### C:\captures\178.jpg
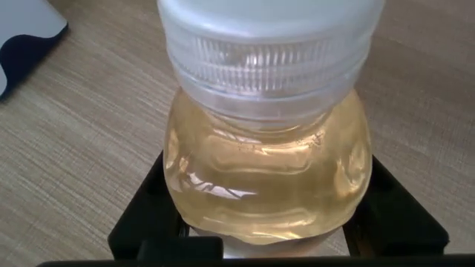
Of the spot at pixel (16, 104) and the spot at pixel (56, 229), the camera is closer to the spot at pixel (56, 229).
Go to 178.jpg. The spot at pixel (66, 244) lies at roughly 194 mm from the camera.
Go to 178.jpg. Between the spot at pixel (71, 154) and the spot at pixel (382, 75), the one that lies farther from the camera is the spot at pixel (382, 75).
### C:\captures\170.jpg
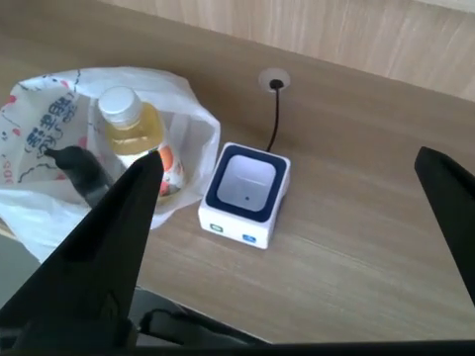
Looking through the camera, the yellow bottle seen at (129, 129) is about 350 mm away.
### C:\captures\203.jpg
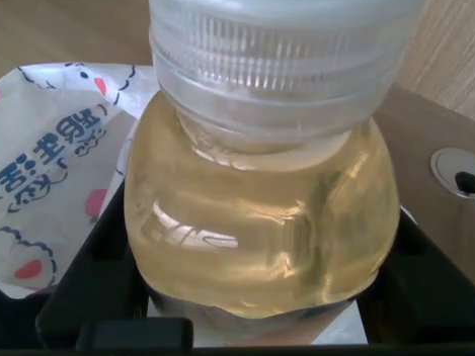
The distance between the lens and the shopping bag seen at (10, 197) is 235 mm.
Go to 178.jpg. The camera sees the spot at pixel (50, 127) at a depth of 228 mm.
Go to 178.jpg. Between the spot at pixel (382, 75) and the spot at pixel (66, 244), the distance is 332 mm.
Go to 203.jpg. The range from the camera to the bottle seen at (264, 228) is 70 mm.
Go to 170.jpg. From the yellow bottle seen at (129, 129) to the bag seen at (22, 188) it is 154 mm.
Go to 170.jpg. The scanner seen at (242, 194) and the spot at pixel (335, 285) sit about 171 mm from each other.
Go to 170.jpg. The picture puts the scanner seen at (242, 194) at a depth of 415 mm.
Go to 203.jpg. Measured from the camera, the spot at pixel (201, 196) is 71 mm away.
